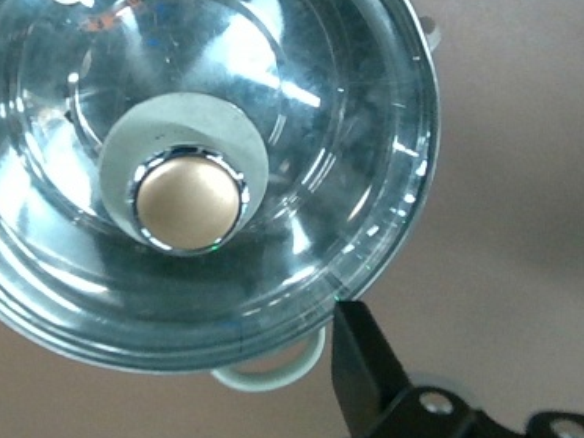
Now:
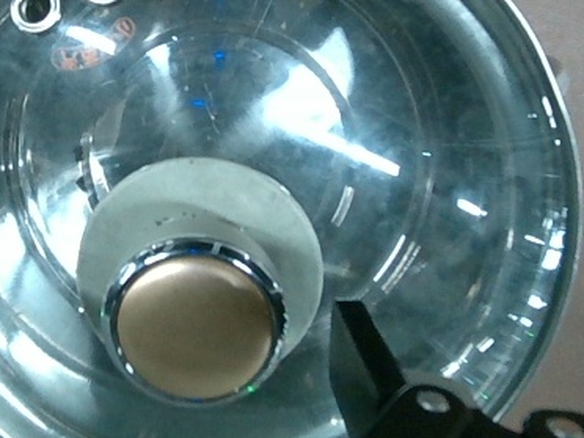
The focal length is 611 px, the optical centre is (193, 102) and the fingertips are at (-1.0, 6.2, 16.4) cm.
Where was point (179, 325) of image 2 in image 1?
[178, 201]
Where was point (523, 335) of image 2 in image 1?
[398, 222]
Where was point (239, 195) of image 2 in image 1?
[213, 117]
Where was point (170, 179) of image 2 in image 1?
[166, 107]
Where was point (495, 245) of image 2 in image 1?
[383, 156]
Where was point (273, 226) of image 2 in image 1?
[236, 138]
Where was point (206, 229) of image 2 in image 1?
[192, 139]
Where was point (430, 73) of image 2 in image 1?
[344, 28]
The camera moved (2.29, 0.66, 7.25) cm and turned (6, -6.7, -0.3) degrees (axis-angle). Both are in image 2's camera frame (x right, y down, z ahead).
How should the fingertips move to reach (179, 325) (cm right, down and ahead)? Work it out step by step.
Same point in image 1: (178, 201)
Lens distortion: small
With the camera's turn undone = (178, 201) rotated by (-6, 6.7, 0.3) degrees = (249, 269)
Parallax in x = 249 - 179 = 70 px
Pixels from centre = 249 - 193 = 56 px
Depth = (focal length × move right - pixels from centre × move ahead) / parallax = (611 × 2.29 - 56 × 7.25) / 70 = (1399.19 - 406) / 70 = 993.19 / 70 = 14.2 cm
Right of the camera = (x - centre x) × depth / focal length = (179 - 193) × 14.2 / 611 = -0.3 cm
Down from the camera = (y - centre y) × depth / focal length = (325 - 102) × 14.2 / 611 = 5.2 cm
Offset = (right, down, depth) - fingertips = (-0.3, 5.2, 14.2) - (-1.0, 6.2, 16.4) = (0.7, -1.0, -2.2) cm
Between the fingers? maybe
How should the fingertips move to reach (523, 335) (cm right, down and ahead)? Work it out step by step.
Same point in image 1: (398, 222)
Lens distortion: small
With the camera's turn undone = (398, 222) rotated by (-6, 6.7, 0.3) degrees = (487, 299)
Parallax in x = 487 - 523 = -36 px
Pixels from centre = 487 - 193 = 294 px
Depth = (focal length × move right - pixels from centre × move ahead) / parallax = (611 × 2.29 - 294 × 7.25) / (-36) = (1399.19 - 2131.5) / (-36) = -732.31 / (-36) = 20.3 cm
Right of the camera = (x - centre x) × depth / focal length = (523 - 193) × 20.3 / 611 = 11.0 cm
Down from the camera = (y - centre y) × depth / focal length = (335 - 102) × 20.3 / 611 = 7.7 cm
Offset = (right, down, depth) - fingertips = (11.0, 7.7, 20.3) - (-1.0, 6.2, 16.4) = (12.0, 1.5, 3.9) cm
Between the fingers? no
